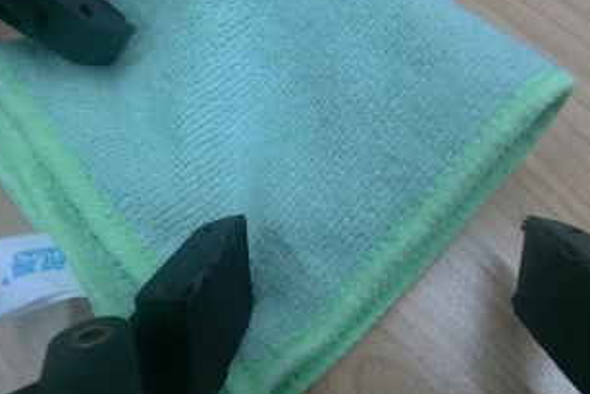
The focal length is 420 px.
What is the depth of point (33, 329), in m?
0.112
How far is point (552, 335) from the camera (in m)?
0.080
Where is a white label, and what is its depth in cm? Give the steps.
Location: (27, 273)
Edge pixels: (15, 237), (33, 304)
Size in pixels = √((33 - 15)² + (304 - 237)²) = 69 px
Actual size ≈ 1.6 cm
Depth = focal length · actual size / size in pixels = 420 · 1.6 / 69 = 9.7 cm
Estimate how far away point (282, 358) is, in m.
0.083
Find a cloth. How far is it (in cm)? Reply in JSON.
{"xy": [278, 112], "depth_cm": 9.8}
